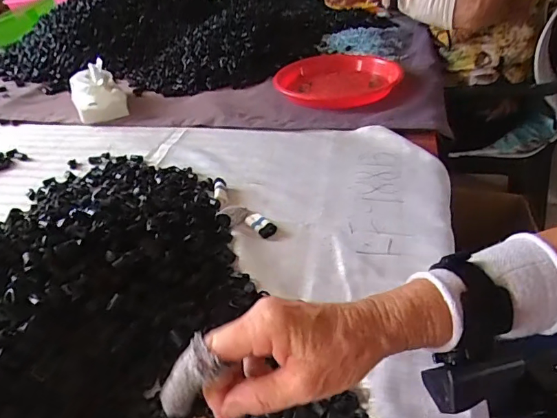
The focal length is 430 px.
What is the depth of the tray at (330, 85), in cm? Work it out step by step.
Edge pixels: (272, 79), (401, 79)
Actual size ≈ 22.3 cm
Apparent size = 401 − 272 = 129 px
Depth = focal length × actual size ÷ apparent size = 430 × 22.3 ÷ 129 = 74.3 cm
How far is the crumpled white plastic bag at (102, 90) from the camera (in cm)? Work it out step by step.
Edge pixels: (89, 62), (114, 119)
Actual size ≈ 11.9 cm
Apparent size = √((114 − 89)² + (119 − 62)²) = 62 px
Depth = focal length × actual size ÷ apparent size = 430 × 11.9 ÷ 62 = 82.5 cm
